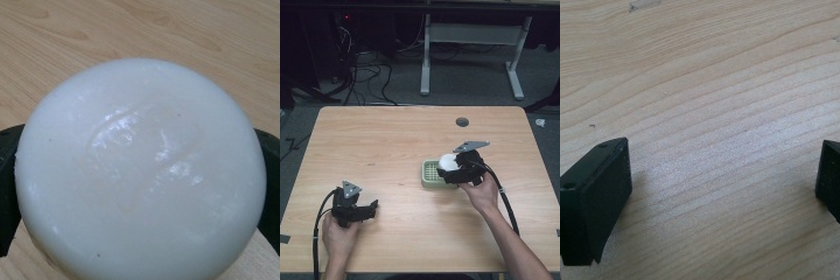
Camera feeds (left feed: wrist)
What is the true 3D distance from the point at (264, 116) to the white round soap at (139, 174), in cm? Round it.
That's roughly 17 cm.
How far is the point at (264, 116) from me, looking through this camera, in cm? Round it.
Somewhere near 21 cm.
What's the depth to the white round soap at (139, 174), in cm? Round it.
It's roughly 7 cm from the lens.
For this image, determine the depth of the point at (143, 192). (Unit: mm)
The point at (143, 192) sits about 69 mm away.
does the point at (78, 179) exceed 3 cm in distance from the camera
Yes.
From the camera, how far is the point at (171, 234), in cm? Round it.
Its depth is about 7 cm.
